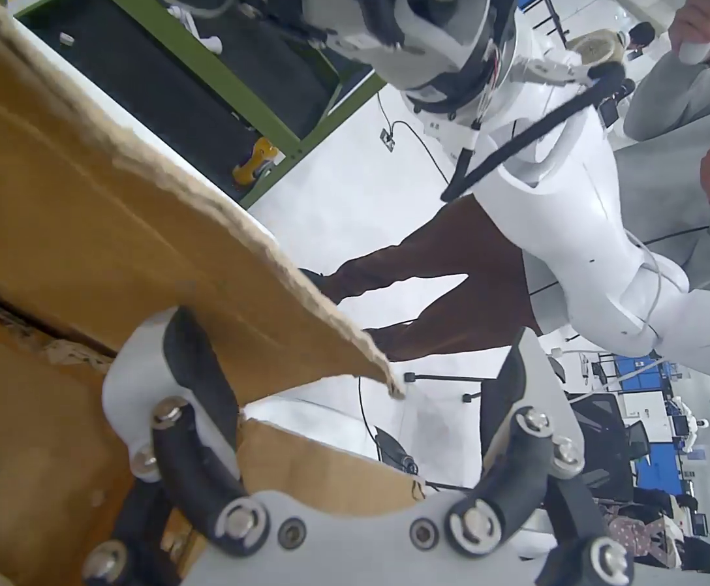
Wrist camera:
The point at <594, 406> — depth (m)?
About 1.362 m.

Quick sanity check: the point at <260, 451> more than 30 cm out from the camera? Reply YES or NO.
NO

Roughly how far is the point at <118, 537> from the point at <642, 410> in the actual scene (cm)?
It's about 593.6 cm.

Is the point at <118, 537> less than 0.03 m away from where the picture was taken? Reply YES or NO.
NO

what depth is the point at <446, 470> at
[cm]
Around 160.0 cm.

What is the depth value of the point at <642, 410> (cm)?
Roughly 400.3 cm.

